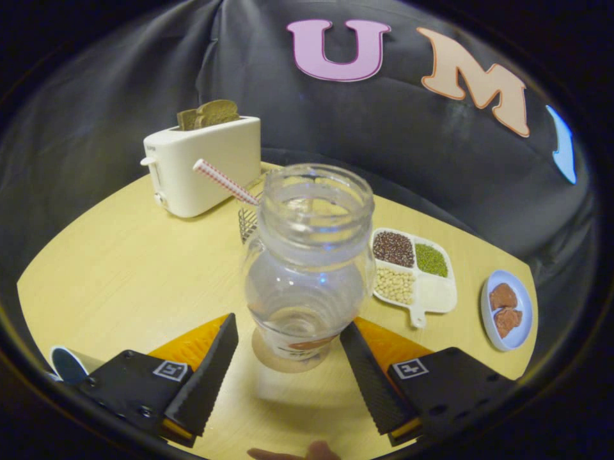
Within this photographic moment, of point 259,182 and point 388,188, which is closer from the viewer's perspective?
point 259,182

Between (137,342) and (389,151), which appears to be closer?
(137,342)

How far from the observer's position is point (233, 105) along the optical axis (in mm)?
334

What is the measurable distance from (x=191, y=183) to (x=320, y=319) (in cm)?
31.1

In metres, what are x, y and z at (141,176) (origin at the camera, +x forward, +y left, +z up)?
(0.590, 0.622, 0.246)

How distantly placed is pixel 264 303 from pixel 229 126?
343 mm

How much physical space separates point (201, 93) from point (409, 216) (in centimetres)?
87.7

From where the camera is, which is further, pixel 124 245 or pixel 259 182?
pixel 259 182

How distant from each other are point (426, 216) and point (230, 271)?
39.1 cm

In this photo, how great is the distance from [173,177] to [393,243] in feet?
1.187

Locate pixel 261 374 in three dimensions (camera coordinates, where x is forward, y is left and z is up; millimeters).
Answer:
(164, 45, -171)

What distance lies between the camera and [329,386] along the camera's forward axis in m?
0.158

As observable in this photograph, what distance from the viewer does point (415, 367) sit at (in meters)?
0.062

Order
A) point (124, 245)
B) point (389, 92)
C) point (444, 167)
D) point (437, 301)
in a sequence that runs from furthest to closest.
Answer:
point (444, 167) → point (389, 92) → point (124, 245) → point (437, 301)

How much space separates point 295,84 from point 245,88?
0.199 metres

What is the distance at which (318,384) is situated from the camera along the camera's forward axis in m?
0.159

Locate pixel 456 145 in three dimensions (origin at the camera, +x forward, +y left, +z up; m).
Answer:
(0.367, -0.360, 0.235)

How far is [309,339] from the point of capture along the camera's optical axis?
98 millimetres

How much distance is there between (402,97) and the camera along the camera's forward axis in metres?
0.362

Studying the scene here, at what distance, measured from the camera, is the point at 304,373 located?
6.67 inches

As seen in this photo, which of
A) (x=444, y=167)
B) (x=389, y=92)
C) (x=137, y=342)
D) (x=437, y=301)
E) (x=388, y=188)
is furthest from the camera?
(x=388, y=188)

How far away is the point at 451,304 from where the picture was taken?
0.224m

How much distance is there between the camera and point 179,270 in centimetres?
25.5
